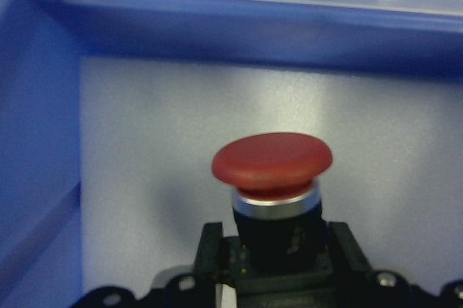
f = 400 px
(1) What is the separation between the fingertips and the red-capped button? Answer in millimetres.
Solution: approx 47 mm
